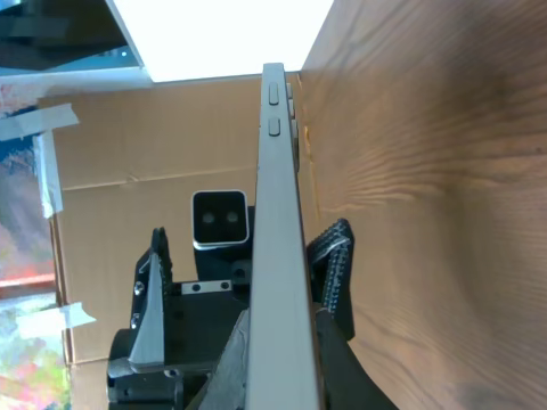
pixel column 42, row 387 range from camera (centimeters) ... 76.3
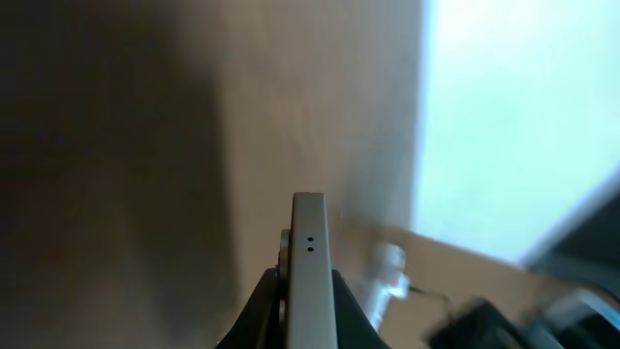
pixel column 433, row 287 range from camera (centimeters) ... 107.1
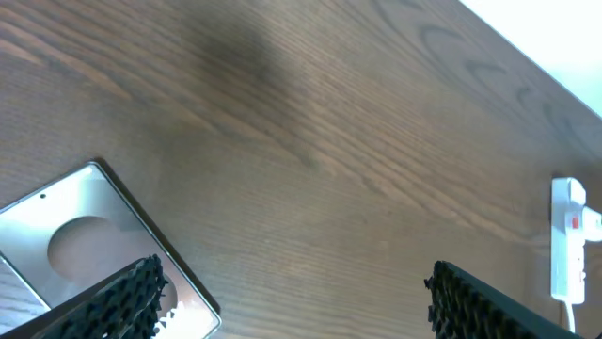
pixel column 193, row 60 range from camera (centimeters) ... 27.5
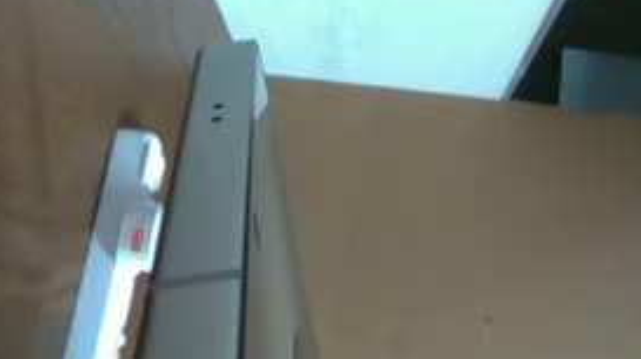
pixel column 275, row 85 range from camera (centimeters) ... 108.2
